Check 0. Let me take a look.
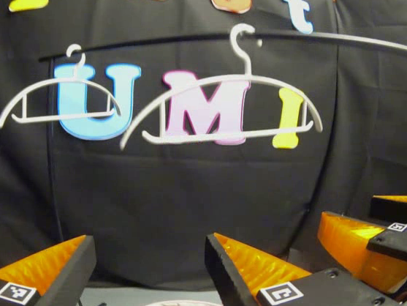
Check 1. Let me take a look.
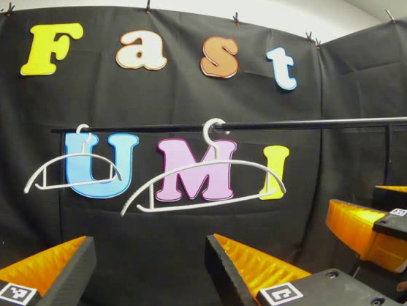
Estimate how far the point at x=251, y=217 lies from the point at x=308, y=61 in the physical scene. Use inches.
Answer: around 42.7 inches
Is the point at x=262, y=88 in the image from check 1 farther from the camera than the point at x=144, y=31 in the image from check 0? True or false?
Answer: true
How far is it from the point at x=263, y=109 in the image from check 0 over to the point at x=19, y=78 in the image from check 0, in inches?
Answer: around 39.0 inches
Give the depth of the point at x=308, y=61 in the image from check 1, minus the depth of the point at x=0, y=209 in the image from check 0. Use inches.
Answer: 21.9 inches
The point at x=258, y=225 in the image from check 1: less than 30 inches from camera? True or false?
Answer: false
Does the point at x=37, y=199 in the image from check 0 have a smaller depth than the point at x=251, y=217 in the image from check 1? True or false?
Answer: true
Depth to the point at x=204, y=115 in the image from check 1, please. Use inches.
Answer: around 41.7 inches
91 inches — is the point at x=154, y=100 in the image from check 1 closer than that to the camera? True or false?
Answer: true
